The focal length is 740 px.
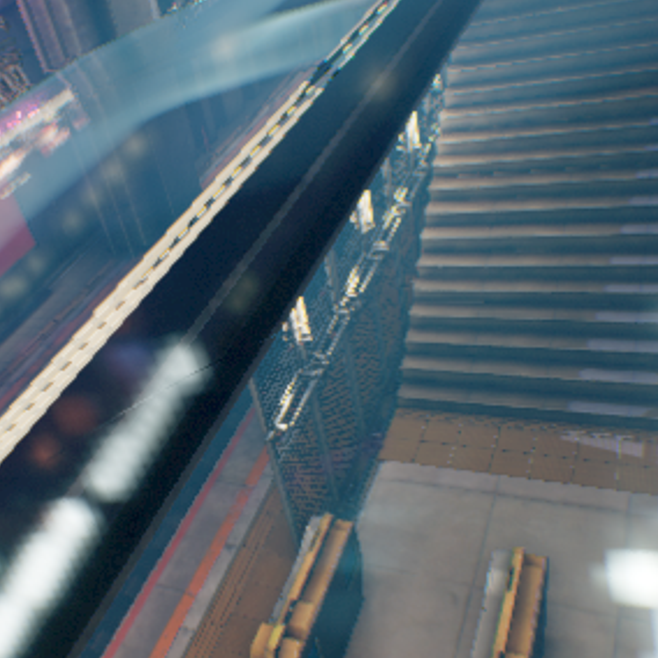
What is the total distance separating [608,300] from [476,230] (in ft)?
7.10

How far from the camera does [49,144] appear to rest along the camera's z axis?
58.4 feet

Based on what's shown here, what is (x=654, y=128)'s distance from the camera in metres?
12.1

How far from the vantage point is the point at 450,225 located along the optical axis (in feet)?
41.6

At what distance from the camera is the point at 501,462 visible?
10.7 metres

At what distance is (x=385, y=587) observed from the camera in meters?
9.17

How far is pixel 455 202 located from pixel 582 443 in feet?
14.2

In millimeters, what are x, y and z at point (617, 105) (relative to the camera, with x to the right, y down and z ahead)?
(4044, -3228, 12413)

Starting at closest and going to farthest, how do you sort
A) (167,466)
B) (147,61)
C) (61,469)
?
(61,469)
(167,466)
(147,61)

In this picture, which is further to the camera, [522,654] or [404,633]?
[404,633]

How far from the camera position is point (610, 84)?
497 inches

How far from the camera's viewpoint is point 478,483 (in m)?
10.4

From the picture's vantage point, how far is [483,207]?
12487 millimetres

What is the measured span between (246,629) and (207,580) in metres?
0.98

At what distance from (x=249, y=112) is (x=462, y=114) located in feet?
46.0

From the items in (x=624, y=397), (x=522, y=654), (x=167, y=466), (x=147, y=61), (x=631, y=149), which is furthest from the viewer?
(x=631, y=149)

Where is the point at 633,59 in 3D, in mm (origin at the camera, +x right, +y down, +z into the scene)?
(4333, -3965, 12698)

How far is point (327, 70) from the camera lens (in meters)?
3.00

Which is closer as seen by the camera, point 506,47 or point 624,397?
point 624,397

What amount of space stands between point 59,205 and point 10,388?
19.3 ft

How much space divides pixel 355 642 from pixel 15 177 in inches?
524

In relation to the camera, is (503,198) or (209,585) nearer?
(209,585)

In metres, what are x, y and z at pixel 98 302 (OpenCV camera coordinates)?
(-5.40, -0.61, 16.56)
